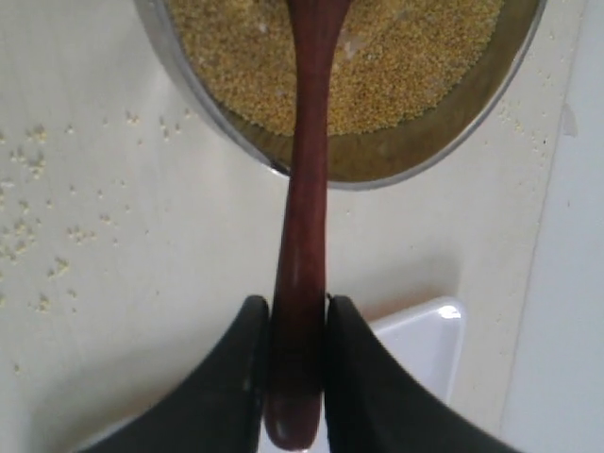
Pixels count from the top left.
sensor-to-point [124, 158] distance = 17 cm
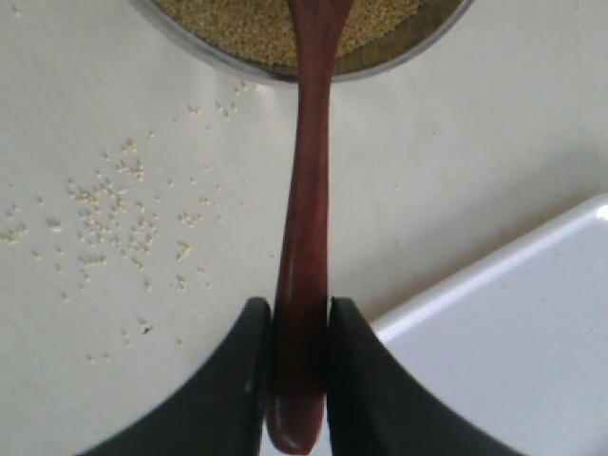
sensor-to-point [352, 320] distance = 10 cm
